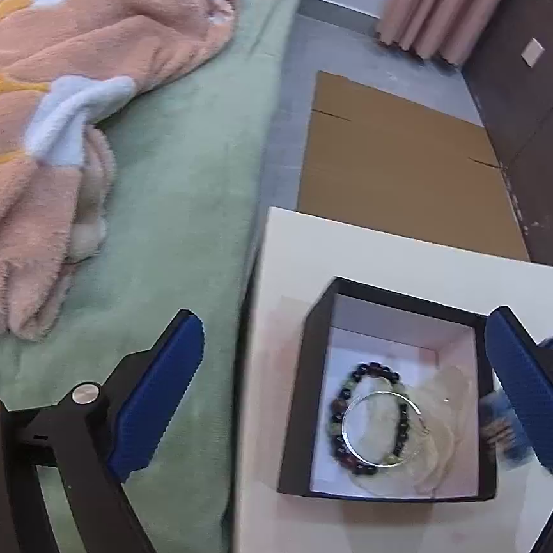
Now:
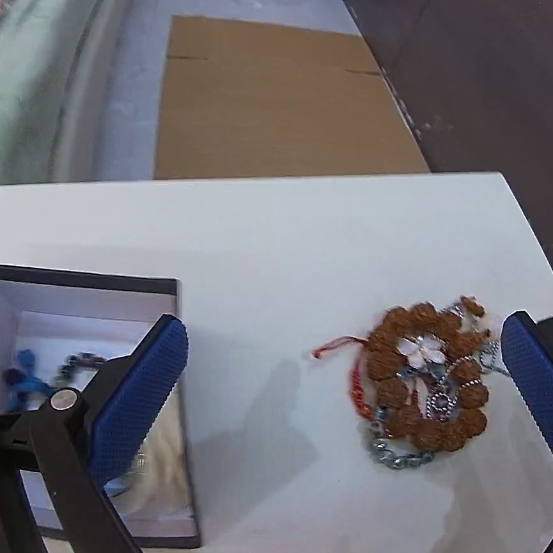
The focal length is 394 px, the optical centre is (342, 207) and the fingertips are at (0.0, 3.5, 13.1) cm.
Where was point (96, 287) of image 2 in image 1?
[416, 311]
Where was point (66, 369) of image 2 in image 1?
[356, 375]
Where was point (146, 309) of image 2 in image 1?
[436, 335]
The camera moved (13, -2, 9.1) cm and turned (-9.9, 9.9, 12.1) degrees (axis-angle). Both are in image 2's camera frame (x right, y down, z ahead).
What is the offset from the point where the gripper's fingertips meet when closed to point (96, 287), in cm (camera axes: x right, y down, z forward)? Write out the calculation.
Same point in image 1: (416, 311)
Lens distortion: too large to triangulate
Depth ≈ 14.9 cm
Right of the camera ≈ -11.0 cm
Down from the camera ≈ 3.6 cm
From the fingertips = (right, down, depth) − fingertips = (-11.0, 3.6, 14.9) − (0.0, 3.5, 13.1) = (-11.0, 0.1, 1.8) cm
Between the fingers? no
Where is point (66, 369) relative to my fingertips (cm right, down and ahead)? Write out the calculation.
Same point in image 1: (356, 375)
Lens distortion: too large to triangulate
Depth ≈ 15.6 cm
Right of the camera ≈ -14.5 cm
Down from the camera ≈ 8.5 cm
From the fingertips = (right, down, depth) − fingertips = (-14.5, 8.5, 15.6) − (0.0, 3.5, 13.1) = (-14.5, 5.0, 2.5) cm
Between the fingers? no
